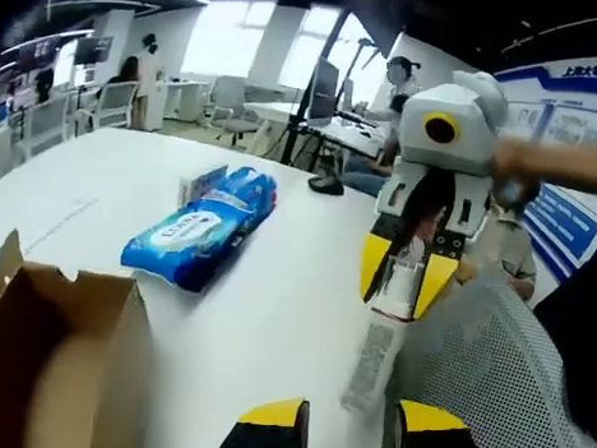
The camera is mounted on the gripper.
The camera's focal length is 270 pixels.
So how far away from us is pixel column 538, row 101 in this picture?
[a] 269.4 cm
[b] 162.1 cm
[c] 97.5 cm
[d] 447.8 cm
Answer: b
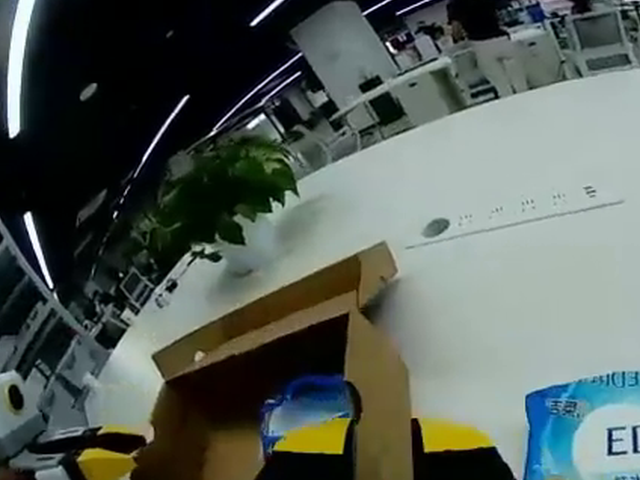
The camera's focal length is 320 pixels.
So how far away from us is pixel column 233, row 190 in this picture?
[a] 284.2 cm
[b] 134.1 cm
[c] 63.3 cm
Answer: c
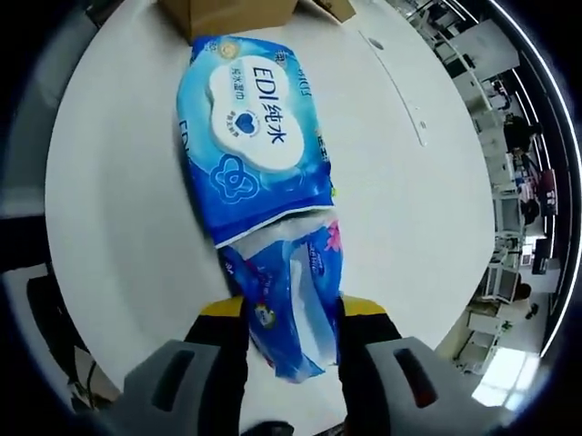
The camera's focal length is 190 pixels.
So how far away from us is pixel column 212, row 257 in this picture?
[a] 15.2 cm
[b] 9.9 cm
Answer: a
